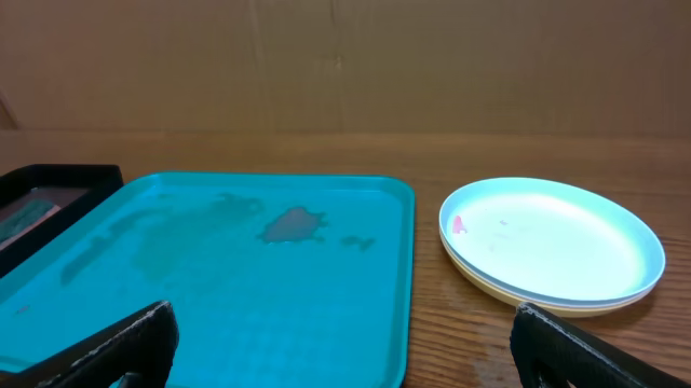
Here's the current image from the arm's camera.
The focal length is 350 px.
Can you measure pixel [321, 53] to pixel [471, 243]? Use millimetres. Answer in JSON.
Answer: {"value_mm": 407}
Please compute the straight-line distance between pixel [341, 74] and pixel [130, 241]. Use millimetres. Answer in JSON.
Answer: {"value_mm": 405}
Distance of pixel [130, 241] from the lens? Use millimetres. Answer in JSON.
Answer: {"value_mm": 414}
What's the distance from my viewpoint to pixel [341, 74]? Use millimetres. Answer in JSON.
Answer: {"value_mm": 596}
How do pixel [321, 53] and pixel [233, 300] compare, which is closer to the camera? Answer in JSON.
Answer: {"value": "pixel [233, 300]"}
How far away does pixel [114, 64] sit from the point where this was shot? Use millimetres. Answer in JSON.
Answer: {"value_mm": 702}
